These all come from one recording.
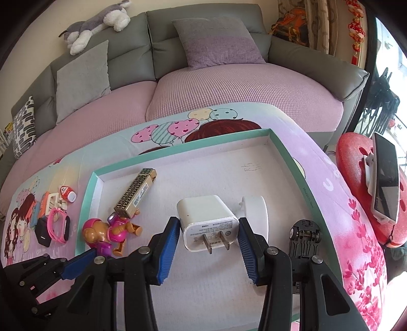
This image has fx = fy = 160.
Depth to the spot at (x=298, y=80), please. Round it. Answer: That's 46 centimetres.
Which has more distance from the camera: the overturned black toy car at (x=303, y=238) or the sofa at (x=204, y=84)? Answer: The sofa is further.
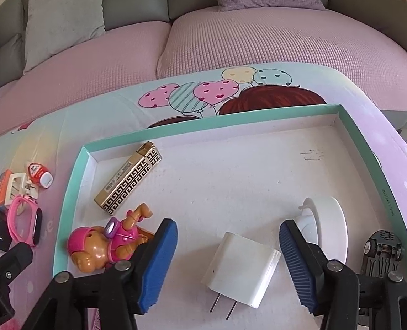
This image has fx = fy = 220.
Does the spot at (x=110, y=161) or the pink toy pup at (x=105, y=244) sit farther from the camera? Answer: The spot at (x=110, y=161), by depth.
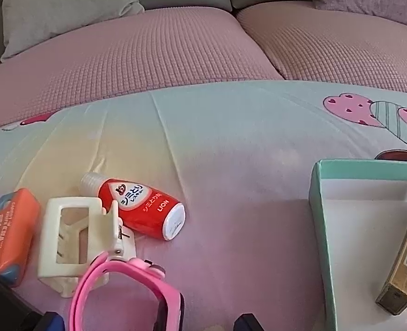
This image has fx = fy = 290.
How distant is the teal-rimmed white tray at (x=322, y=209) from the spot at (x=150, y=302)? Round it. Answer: Around 10 centimetres.
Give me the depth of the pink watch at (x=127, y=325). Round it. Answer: Depth: 12 centimetres.
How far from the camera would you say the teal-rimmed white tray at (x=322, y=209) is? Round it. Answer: About 12 centimetres.
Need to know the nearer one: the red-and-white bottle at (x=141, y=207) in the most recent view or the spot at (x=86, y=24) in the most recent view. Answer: Going with the red-and-white bottle at (x=141, y=207) in the most recent view.
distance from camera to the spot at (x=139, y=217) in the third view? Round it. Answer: It's about 15 centimetres away.
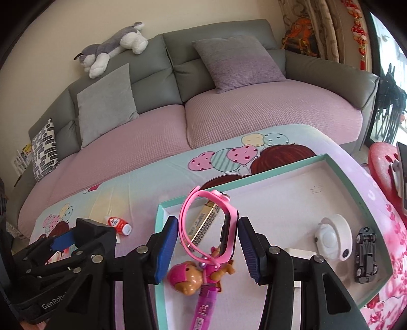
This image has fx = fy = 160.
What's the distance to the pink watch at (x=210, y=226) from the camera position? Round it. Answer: Estimated at 21 centimetres.
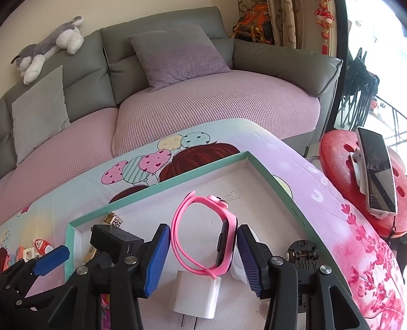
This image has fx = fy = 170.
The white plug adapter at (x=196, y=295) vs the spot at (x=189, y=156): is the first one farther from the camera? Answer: No.
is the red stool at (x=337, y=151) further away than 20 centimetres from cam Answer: Yes.
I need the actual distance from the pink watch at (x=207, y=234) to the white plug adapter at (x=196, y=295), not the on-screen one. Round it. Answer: approx 8 centimetres
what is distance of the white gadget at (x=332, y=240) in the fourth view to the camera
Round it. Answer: It's roughly 14 centimetres from the lens.
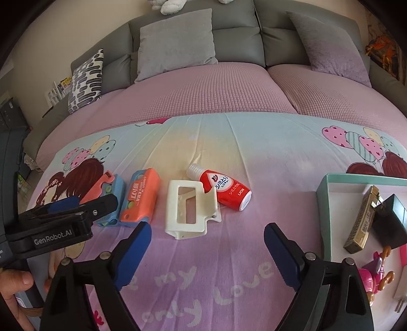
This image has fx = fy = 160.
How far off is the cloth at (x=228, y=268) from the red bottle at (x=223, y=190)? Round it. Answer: They're about 7 centimetres apart.
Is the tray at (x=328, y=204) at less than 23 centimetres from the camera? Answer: Yes.
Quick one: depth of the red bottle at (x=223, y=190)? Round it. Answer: Maybe 15 centimetres.
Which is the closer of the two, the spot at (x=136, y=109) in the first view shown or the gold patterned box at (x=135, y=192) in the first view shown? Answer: It's the gold patterned box at (x=135, y=192) in the first view shown.
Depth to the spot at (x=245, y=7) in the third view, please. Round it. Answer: About 75 centimetres from the camera.
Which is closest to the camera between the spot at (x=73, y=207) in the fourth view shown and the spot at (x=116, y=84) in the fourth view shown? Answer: Looks like the spot at (x=73, y=207) in the fourth view shown.
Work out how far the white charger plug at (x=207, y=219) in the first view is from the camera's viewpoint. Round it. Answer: Around 11 centimetres.
